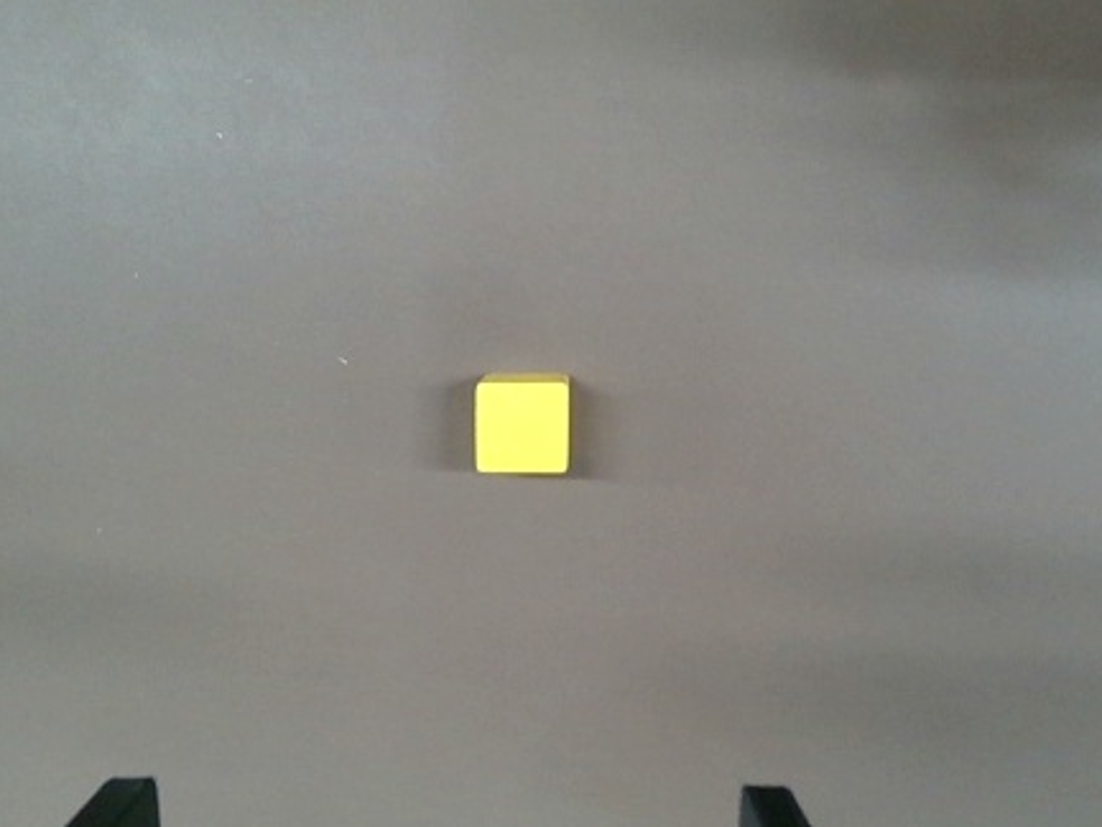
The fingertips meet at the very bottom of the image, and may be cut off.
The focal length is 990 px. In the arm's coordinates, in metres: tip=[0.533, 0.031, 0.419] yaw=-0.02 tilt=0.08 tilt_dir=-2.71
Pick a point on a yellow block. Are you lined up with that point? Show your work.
Yellow block: pixel (524, 422)
Spot straight below the gripper: (547, 457)
Error right in the picture ≈ -0.011 m
Error up in the picture ≈ 0.019 m
Picture right, in the arm's axes = (cos(yaw), sin(yaw)) = (cos(-0.02), sin(-0.02)) = (1.000, -0.020)
Picture up, in the arm's axes = (-sin(yaw), cos(yaw)) = (0.020, 1.000)
Move = error right * picture right + error up * picture up = -0.011 * (1.000, -0.020) + 0.019 * (0.020, 1.000) = (-0.011, 0.019) m
Target = tip + move = (0.533, 0.031) + (-0.011, 0.019) = (0.522, 0.050) m
Distance to move = sqrt((-0.011)^2 + 0.019^2) = 0.022 m
Lined up (within 0.02 m)? 0.022 >= 0.02, so no
